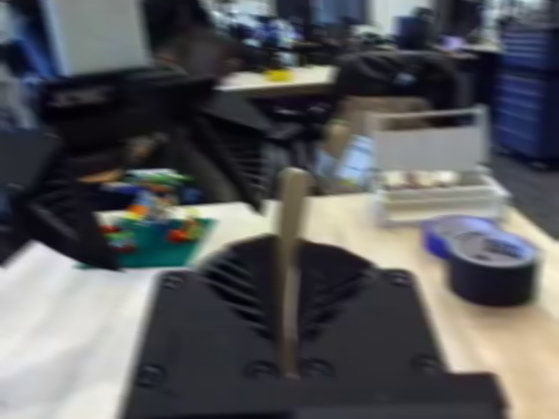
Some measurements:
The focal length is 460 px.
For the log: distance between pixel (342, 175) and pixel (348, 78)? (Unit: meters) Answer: 0.42 m
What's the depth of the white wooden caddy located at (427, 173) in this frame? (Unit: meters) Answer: 0.71 m
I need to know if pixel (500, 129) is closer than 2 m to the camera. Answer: No
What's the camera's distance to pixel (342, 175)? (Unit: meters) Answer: 1.59 m
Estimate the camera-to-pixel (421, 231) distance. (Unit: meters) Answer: 0.66 m
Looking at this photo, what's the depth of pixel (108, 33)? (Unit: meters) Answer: 0.30 m
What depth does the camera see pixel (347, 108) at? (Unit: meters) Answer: 1.72 m
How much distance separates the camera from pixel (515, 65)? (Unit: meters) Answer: 3.50 m
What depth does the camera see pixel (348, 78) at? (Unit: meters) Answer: 1.74 m
